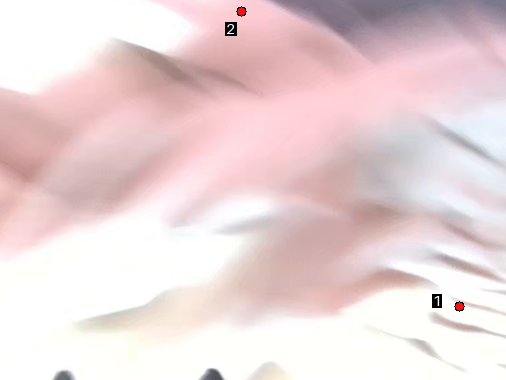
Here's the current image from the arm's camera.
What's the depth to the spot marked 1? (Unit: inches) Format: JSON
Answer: {"result_in": 6.7}
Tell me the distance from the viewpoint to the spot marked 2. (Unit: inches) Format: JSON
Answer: {"result_in": 6.2}
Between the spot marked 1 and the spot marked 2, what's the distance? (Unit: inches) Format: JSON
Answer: {"result_in": 4.5}
